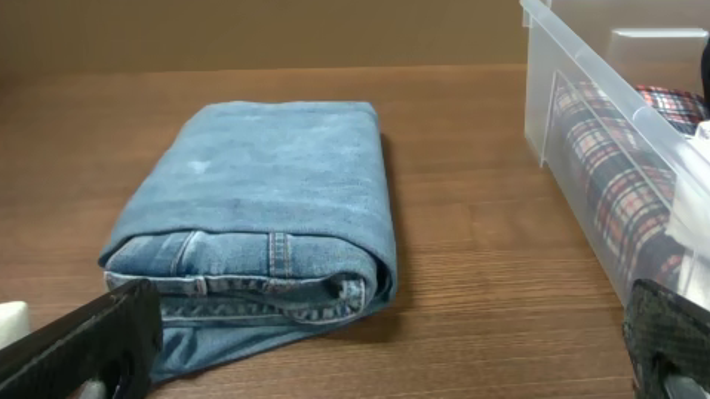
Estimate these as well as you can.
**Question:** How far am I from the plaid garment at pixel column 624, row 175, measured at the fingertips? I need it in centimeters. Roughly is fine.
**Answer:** About 22 cm

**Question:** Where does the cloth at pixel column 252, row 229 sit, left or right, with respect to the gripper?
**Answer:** Left

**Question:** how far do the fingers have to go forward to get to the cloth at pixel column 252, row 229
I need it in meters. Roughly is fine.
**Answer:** About 0.16 m

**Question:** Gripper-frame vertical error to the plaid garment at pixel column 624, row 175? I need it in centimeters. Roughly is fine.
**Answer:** Down by 7 cm

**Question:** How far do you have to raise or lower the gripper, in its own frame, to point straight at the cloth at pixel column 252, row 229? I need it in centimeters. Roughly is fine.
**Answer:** Down by 10 cm

